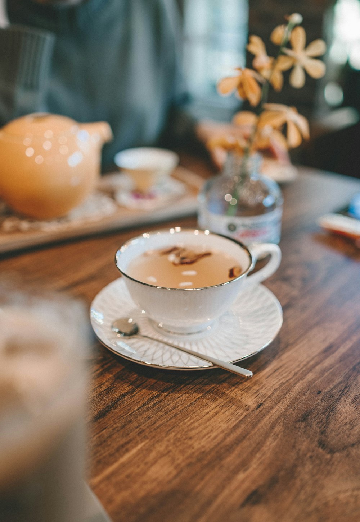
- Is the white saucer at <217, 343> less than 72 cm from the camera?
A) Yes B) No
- A)
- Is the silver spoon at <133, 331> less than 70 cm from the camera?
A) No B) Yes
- B)
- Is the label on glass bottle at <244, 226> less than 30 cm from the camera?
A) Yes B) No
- B)
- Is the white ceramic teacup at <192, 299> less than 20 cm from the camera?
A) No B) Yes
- A)
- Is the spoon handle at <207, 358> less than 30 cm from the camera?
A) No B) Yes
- A)
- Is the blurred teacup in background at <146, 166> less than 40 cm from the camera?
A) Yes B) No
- B)
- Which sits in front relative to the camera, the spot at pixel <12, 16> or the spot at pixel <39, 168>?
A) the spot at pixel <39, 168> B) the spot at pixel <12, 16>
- A)
